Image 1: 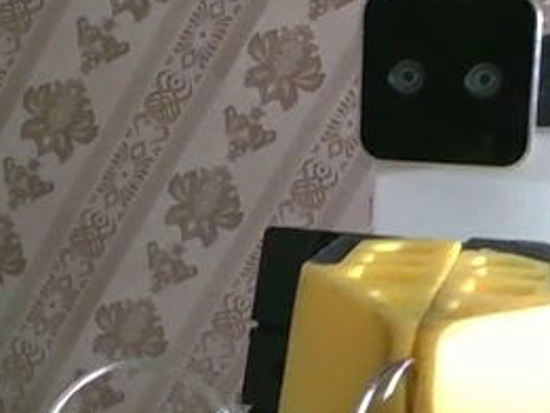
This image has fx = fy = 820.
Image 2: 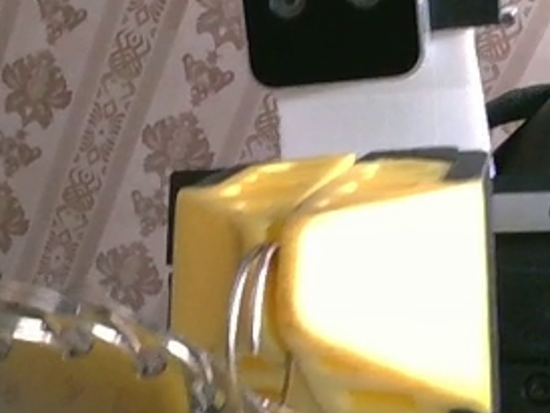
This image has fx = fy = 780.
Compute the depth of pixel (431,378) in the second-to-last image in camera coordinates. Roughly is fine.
The picture puts pixel (431,378) in the second-to-last image at a depth of 11 centimetres.
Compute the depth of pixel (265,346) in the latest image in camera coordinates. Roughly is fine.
From the lens, pixel (265,346) in the latest image is about 10 centimetres away.
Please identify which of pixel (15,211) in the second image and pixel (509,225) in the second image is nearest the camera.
Weighing pixel (15,211) in the second image against pixel (509,225) in the second image for camera distance, the nearer is pixel (509,225) in the second image.
